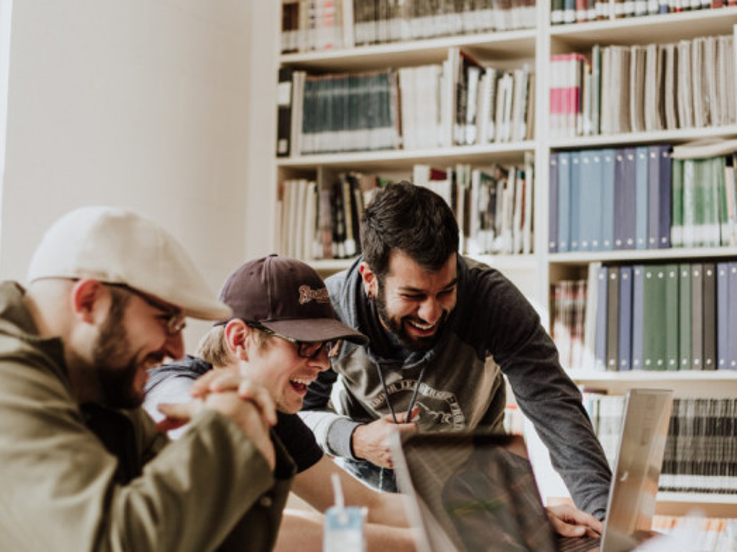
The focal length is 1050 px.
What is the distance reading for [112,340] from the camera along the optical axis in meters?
1.17

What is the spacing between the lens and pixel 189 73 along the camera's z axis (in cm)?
376

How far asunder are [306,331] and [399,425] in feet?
0.84

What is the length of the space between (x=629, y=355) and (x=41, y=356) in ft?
8.50

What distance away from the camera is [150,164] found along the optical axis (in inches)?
140

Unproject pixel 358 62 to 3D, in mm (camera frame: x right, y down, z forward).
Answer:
(-37, -805, 3971)

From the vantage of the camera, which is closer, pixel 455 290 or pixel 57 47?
pixel 455 290

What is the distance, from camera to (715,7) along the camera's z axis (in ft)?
11.1

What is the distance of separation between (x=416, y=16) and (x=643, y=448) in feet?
8.09

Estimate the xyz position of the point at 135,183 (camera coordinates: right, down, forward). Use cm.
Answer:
(-77, -31, 348)

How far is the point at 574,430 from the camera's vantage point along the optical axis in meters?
2.13

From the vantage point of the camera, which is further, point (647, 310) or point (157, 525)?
point (647, 310)

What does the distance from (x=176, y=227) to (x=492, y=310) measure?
169cm

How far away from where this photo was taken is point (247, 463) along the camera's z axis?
1.07 m

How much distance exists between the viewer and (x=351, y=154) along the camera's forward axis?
3828 mm

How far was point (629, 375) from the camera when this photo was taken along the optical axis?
337 centimetres

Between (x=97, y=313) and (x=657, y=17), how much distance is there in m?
2.73

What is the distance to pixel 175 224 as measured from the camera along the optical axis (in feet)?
12.0

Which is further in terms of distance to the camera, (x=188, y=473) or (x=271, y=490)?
(x=271, y=490)

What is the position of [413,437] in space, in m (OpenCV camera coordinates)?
(0.05, 0.19, 1.23)

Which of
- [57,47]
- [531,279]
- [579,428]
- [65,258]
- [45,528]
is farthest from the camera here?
[531,279]

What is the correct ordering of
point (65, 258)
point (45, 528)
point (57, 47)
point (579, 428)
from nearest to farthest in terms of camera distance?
point (45, 528)
point (65, 258)
point (579, 428)
point (57, 47)

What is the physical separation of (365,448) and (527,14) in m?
2.05
